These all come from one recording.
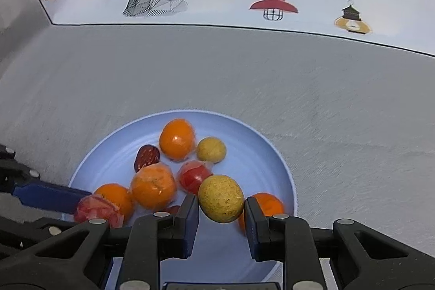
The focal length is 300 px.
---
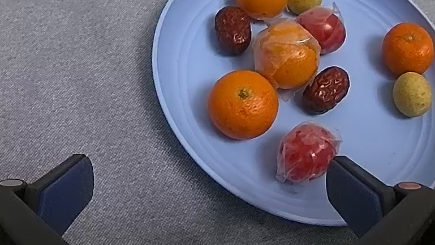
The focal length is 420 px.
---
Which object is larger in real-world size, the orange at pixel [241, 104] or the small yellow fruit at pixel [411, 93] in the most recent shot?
the orange

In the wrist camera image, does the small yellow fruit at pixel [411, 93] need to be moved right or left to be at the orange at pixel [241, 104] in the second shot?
left

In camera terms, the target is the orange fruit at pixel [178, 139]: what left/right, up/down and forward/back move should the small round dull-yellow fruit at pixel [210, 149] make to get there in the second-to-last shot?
left by 3.0cm, up by 1.0cm, back by 0.1cm

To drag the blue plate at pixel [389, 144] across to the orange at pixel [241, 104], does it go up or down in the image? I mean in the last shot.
up

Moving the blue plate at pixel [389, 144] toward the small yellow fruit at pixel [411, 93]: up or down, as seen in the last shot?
up

